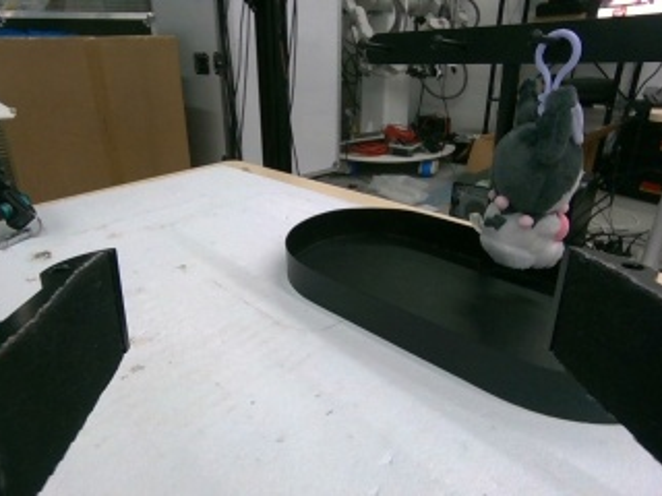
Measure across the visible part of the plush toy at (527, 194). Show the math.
Actual size ≈ 12.1 cm
Edge pixels: (510, 265), (553, 90)
Size in the image = sqrt((553 - 510)^2 + (265 - 90)^2) = 180 px
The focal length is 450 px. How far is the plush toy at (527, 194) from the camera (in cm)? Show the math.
Depth = focal length * actual size / size in the image = 450 * 12.1 / 180 = 30.2 cm
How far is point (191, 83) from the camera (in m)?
2.422
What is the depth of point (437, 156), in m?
2.982
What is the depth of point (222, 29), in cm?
165.4
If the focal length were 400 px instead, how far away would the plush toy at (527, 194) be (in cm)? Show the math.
Depth = focal length * actual size / size in the image = 400 * 12.1 / 180 = 26.9 cm
